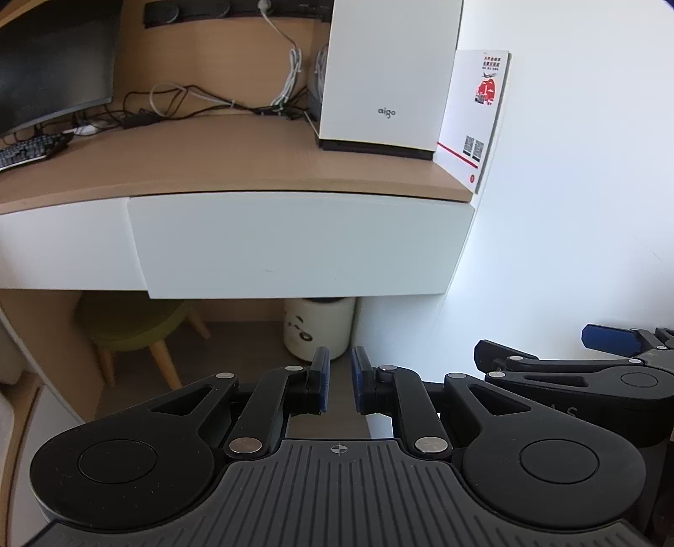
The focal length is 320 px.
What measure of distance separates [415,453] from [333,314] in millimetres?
923

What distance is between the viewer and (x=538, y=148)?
0.887 ft

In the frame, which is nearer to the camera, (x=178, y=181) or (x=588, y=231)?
(x=588, y=231)

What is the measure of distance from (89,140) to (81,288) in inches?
17.57

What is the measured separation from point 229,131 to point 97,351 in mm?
898

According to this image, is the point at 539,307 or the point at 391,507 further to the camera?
the point at 539,307

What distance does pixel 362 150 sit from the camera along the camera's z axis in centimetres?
48.4

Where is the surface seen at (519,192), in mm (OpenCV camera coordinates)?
(214, -104, 313)

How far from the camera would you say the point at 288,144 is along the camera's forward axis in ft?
1.615

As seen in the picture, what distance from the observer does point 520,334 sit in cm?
31.9

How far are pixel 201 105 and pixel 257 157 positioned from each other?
1.679ft

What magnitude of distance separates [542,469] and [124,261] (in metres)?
0.491

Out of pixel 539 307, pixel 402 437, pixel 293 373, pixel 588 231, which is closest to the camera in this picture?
pixel 402 437

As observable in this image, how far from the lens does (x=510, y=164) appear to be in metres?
0.322

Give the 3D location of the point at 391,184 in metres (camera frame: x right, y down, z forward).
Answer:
(0.070, -0.123, 0.383)

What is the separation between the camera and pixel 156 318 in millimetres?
768

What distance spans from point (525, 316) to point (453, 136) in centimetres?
29.7

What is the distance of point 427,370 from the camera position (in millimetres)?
555

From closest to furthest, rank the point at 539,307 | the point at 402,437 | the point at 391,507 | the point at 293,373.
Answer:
the point at 391,507 → the point at 402,437 → the point at 293,373 → the point at 539,307

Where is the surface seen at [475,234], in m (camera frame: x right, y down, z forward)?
(0.196, -0.066, 0.411)

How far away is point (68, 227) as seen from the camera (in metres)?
0.328

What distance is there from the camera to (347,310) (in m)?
1.014

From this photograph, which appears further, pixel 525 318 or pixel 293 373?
pixel 525 318
